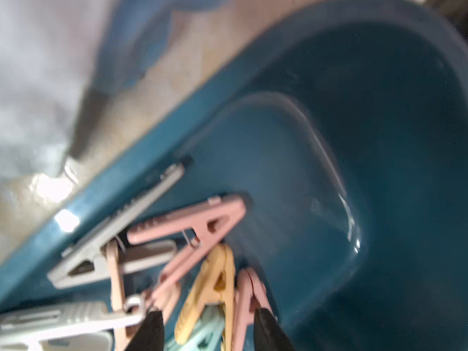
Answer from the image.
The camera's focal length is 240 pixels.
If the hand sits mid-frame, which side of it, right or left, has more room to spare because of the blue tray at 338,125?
left
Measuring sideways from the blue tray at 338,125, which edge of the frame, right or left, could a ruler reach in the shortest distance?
right
